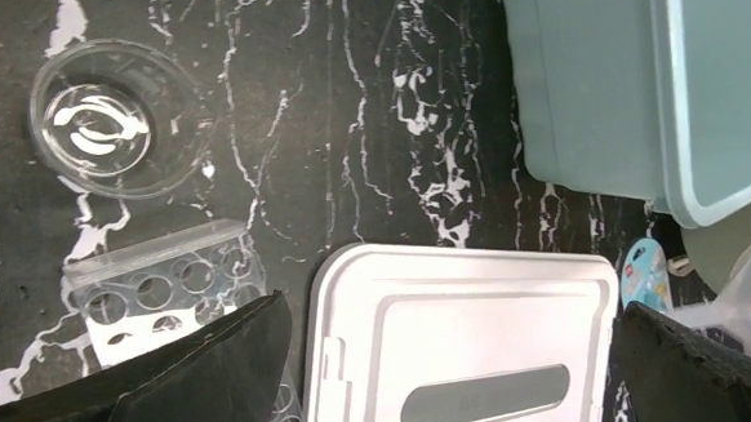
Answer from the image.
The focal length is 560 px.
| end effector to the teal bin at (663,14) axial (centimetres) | 19 |
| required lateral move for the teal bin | right |
